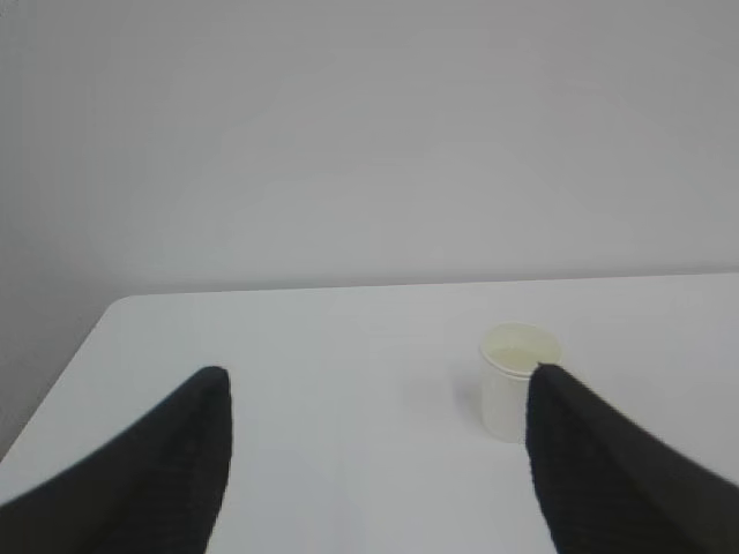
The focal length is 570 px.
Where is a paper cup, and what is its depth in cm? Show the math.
Pixel: (514, 349)
Opposite edges: (486, 427), (532, 326)
Span in the image = √((532 − 486)² + (427 − 326)²) = 111 px
Real span ≈ 10.0 cm
Depth = focal length × real span / span in the image = 570 × 10.0 / 111 = 51.4 cm
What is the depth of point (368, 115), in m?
0.632
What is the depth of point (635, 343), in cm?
61.8
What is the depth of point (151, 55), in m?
0.591
